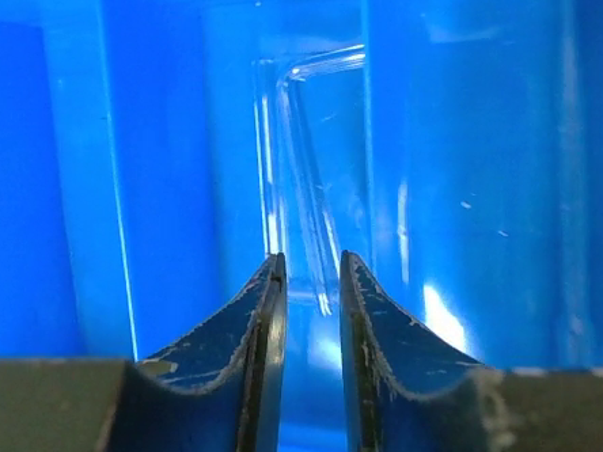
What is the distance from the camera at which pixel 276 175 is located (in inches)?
8.46

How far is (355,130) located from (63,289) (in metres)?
0.158

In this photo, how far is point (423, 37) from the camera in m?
0.183

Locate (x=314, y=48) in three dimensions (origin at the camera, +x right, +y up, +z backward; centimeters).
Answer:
(0.5, 6.7, -19.7)

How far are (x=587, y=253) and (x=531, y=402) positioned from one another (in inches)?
6.74

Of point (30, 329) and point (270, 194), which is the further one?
point (30, 329)

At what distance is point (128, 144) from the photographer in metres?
0.173

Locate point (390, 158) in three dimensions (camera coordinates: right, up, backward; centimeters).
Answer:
(2.7, 2.1, -16.2)

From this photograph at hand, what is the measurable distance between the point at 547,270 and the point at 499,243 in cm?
1.9

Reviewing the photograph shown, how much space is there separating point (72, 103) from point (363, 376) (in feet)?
0.716

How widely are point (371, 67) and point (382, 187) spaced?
0.113 ft

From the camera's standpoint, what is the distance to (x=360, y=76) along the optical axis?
19.4cm

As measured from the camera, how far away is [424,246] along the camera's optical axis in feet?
0.657

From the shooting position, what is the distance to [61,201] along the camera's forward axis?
25.2 centimetres

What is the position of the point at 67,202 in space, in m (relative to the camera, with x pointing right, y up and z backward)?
(-0.110, 0.011, -0.253)

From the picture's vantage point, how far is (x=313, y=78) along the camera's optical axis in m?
0.200

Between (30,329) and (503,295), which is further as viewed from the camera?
(30,329)

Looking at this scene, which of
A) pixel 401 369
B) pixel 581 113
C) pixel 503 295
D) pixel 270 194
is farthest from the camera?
pixel 270 194

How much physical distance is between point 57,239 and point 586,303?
0.225 meters

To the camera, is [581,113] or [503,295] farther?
[503,295]

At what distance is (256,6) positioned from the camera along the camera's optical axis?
199 millimetres

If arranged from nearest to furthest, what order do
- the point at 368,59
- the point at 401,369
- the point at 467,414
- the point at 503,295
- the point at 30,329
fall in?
1. the point at 467,414
2. the point at 401,369
3. the point at 368,59
4. the point at 503,295
5. the point at 30,329

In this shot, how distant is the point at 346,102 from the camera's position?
0.198 metres
